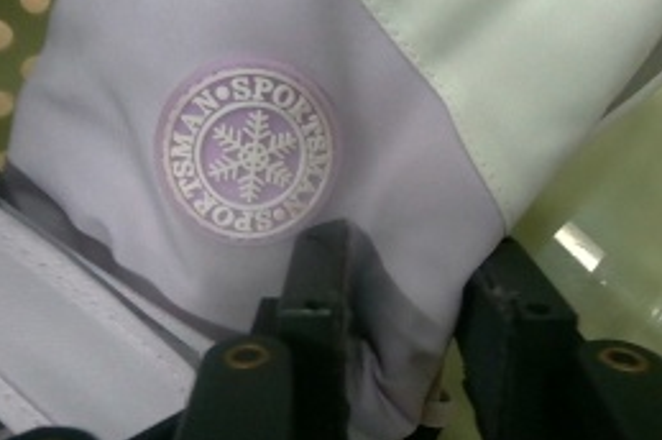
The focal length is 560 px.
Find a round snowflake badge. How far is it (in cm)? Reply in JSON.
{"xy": [246, 149], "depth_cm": 9.1}
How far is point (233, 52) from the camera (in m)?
0.088
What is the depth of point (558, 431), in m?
0.076
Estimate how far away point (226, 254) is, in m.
0.094
